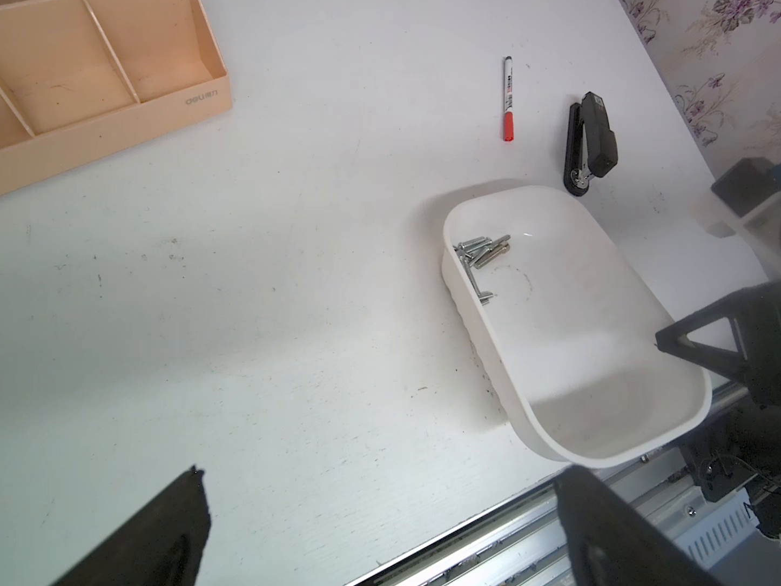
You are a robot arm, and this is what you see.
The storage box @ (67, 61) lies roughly 40.9 centimeters from the fingertips.
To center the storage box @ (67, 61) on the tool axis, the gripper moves 27.0 centimeters to the left and 10.3 centimeters up.
